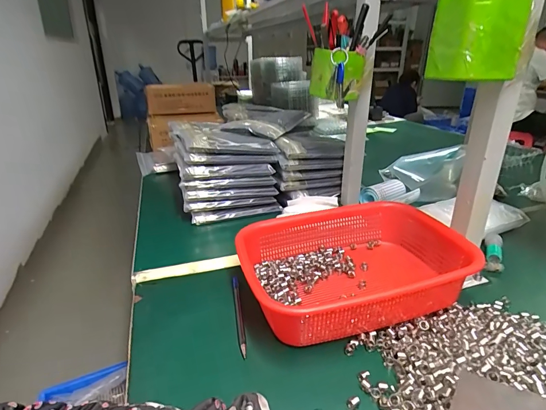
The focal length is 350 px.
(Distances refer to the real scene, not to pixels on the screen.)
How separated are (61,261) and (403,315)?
2123 millimetres

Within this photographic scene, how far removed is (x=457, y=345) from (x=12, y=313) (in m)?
2.166

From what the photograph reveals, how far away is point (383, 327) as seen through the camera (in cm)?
41.0

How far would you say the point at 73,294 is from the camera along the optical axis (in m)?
1.935

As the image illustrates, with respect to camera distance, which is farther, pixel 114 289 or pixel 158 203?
pixel 114 289

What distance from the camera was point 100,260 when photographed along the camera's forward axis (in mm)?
2082

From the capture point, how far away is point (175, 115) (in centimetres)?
152.1

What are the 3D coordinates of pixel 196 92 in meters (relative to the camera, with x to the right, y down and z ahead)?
(-0.329, -0.484, 1.484)

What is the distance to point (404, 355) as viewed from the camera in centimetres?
36.7

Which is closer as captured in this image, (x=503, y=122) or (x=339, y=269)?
(x=503, y=122)

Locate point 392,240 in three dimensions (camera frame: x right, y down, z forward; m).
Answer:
(0.196, 0.059, 0.566)

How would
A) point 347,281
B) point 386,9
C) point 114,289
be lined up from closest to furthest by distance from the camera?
point 347,281 < point 386,9 < point 114,289

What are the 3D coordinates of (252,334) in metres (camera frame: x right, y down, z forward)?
(-0.025, 0.153, 0.410)

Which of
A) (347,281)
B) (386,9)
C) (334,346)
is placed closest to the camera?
(334,346)

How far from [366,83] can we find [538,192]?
47.7 cm

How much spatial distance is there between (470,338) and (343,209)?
25.2 cm

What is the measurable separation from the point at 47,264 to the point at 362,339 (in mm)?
2127

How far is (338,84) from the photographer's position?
591 millimetres

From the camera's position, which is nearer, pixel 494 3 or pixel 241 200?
pixel 494 3

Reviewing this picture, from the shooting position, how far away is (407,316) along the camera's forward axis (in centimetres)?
42.3

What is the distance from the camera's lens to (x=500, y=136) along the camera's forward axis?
0.412 m

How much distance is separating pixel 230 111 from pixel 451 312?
35.37 inches

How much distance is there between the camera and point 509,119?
40.2cm
